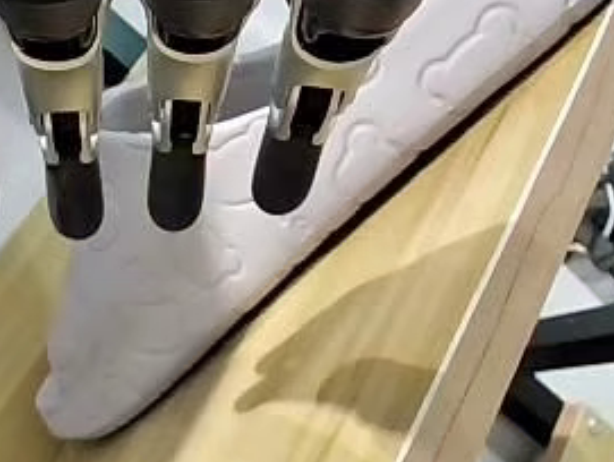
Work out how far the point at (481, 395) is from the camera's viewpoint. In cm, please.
15.0
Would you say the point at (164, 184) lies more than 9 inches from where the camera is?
no
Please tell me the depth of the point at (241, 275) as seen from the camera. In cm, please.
23.8
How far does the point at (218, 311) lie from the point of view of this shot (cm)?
24.2
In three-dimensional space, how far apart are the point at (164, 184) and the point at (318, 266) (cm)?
8.0
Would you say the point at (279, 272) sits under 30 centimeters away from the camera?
yes
